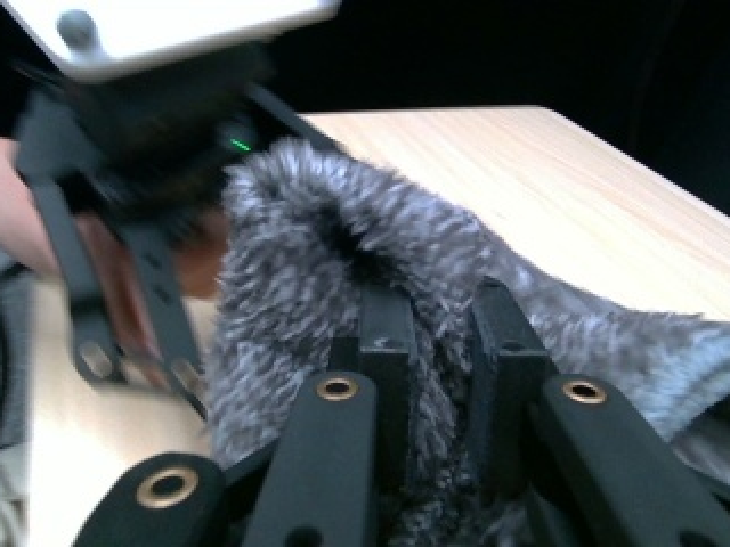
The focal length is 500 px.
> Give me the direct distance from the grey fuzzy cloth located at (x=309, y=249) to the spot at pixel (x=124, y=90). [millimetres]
Around 58 millimeters.
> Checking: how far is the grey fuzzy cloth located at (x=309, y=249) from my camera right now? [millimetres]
Around 88 millimeters.
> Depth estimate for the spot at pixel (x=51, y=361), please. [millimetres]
Around 255 millimeters.
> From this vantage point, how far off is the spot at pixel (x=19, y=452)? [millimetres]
Around 317 millimeters.
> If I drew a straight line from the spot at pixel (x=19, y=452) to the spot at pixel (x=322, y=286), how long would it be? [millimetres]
Around 330 millimeters.
